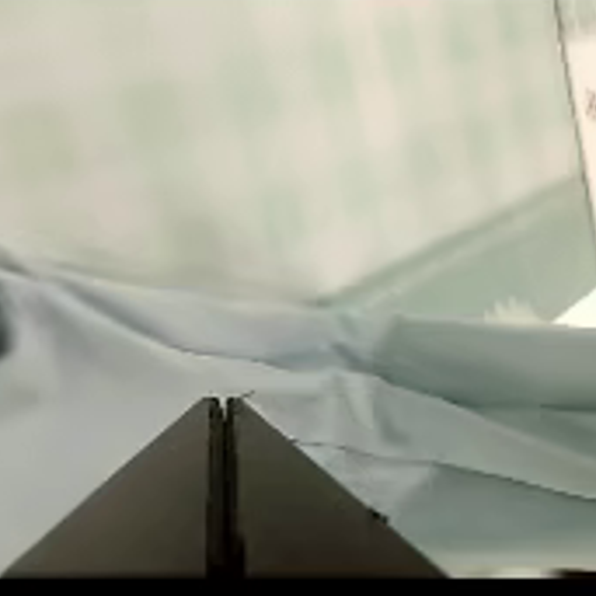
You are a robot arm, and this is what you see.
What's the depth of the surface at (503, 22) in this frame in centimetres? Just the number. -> 71.2
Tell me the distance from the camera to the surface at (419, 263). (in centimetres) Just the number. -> 63.9
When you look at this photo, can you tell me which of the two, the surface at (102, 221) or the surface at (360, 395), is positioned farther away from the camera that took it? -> surface at (360, 395)
